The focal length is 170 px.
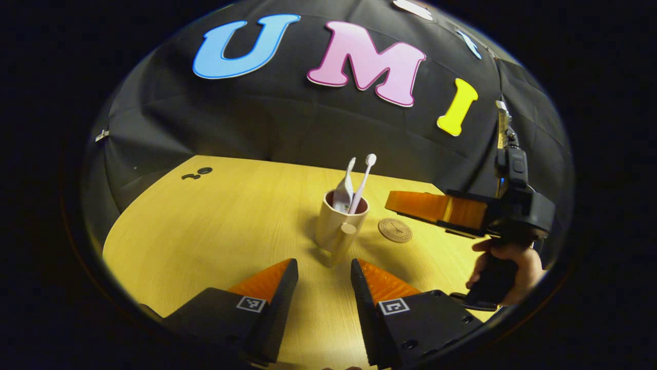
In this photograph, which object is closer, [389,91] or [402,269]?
[402,269]

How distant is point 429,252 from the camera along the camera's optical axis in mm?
294

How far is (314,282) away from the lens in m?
0.204

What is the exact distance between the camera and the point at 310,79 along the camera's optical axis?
1.215 feet

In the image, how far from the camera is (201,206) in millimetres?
281

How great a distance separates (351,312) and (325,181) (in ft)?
1.342

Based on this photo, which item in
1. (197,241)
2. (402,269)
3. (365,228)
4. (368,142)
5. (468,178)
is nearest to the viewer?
(197,241)

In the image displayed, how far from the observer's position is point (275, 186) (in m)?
0.420

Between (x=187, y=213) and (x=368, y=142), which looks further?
(x=368, y=142)

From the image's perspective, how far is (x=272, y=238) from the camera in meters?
0.265

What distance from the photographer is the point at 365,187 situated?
1.704ft

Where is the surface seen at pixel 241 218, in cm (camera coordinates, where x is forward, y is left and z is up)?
(28.8, 16.9, -6.5)

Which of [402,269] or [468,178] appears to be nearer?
[402,269]

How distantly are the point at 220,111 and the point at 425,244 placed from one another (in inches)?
28.25

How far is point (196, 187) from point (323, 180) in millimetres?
374

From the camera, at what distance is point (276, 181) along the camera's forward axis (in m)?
0.450

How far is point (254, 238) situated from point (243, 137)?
39.4cm

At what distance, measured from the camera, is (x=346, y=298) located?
18.4 centimetres

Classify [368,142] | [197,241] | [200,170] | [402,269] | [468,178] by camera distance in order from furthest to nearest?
[468,178] > [368,142] > [200,170] > [402,269] > [197,241]

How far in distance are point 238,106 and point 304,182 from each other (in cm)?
34.8

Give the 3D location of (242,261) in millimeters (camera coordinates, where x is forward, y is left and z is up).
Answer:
(204, 130, -126)

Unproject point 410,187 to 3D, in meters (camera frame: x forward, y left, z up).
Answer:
(0.603, -0.334, 0.008)

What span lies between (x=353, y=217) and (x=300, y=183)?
28.4 centimetres
